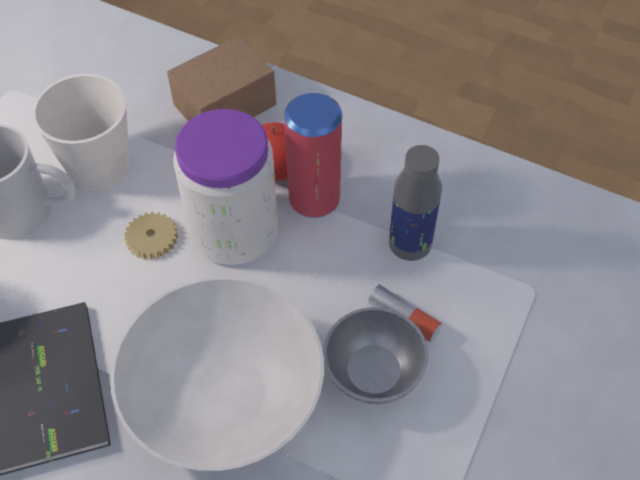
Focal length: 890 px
### How long would a straight line from the gear located at <155, 242> to the bowl located at <375, 355> be?
approximately 0.245 metres

### Calculate the distance from the bottle located at <415, 204> to pixel <329, 73>.
approximately 1.533 metres

### If I'm looking through this camera, how far away is the bottle located at <415, 204>?
approximately 0.804 metres

### Let me know the depth of pixel <329, 73>.
approximately 2.285 metres

